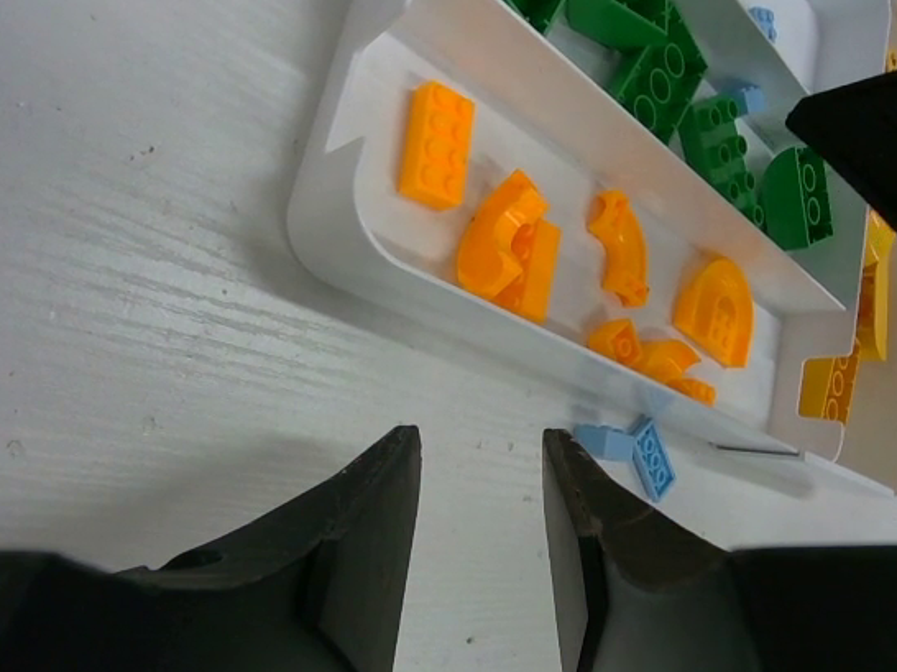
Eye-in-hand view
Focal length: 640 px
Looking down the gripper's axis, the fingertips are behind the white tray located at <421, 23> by 10.6 cm.
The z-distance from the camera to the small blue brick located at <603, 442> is 22.5 cm.
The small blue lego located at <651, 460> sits 12.9 cm from the gripper's fingertips.
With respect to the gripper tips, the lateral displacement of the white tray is 2.0 cm to the left.
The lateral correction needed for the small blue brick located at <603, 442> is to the right.
